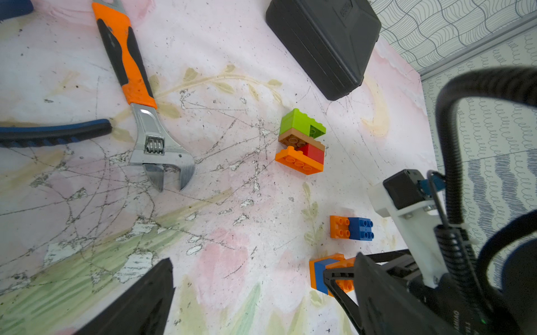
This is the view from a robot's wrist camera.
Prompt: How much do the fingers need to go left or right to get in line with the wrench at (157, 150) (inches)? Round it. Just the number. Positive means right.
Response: -4

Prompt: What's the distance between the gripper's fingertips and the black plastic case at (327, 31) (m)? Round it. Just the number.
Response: 0.32

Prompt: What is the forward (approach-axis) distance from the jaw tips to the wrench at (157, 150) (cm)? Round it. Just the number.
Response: 10

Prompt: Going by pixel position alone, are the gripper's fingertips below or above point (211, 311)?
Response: Above

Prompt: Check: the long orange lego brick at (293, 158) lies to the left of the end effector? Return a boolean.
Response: False

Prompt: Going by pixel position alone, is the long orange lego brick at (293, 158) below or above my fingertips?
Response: Above

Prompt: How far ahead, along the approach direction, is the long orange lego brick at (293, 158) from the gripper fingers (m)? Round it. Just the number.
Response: 0.17

